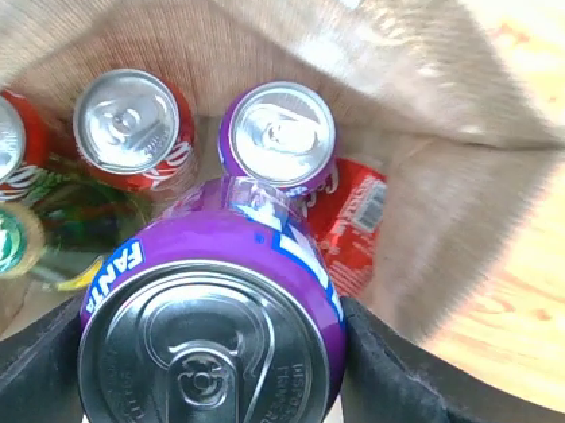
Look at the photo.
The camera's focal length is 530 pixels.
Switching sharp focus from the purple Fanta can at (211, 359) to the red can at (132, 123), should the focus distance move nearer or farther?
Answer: Farther.
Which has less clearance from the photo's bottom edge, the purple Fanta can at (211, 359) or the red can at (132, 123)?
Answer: The purple Fanta can.
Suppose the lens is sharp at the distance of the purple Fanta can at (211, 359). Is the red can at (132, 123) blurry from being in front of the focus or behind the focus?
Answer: Behind the focus.
